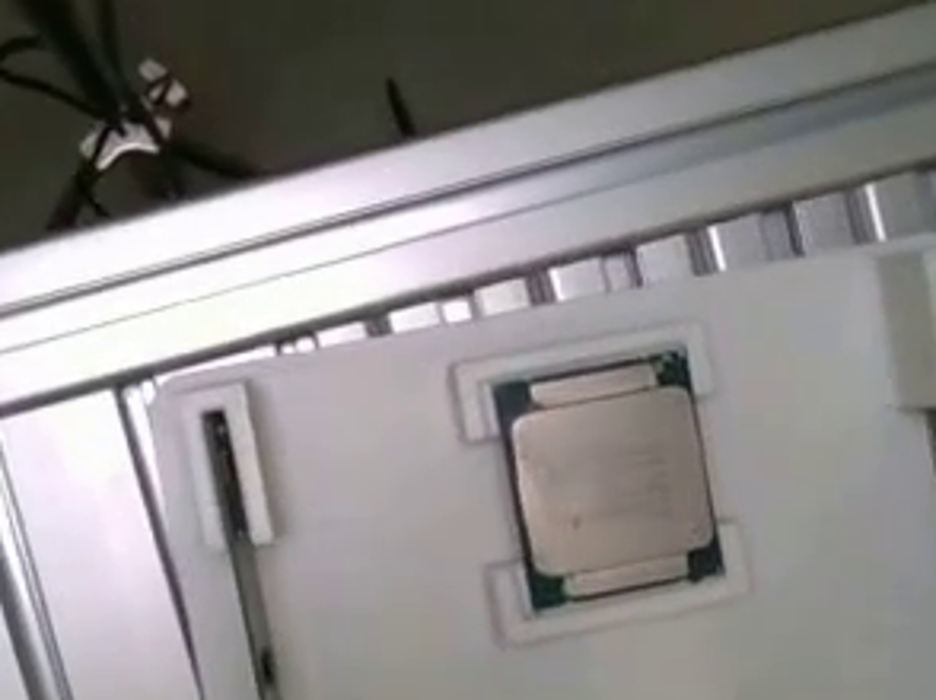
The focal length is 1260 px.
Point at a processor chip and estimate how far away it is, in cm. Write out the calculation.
Location: (603, 440)
Edges: (589, 370), (628, 590)
Size in pixels = √((628 - 589)² + (590 - 370)²) = 223 px
True size ≈ 5.0 cm
Depth = focal length × true size / size in pixels = 1260 × 5.0 / 223 = 28.3 cm
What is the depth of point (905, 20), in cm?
30.0
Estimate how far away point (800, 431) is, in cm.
29.5
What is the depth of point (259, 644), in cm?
27.6
